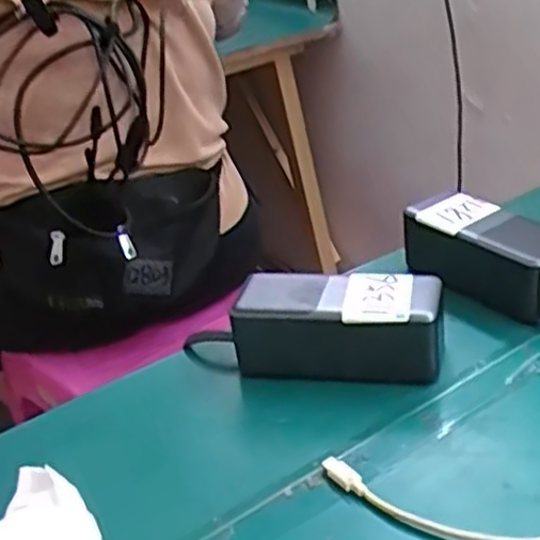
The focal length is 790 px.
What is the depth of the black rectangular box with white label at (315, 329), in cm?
50.4
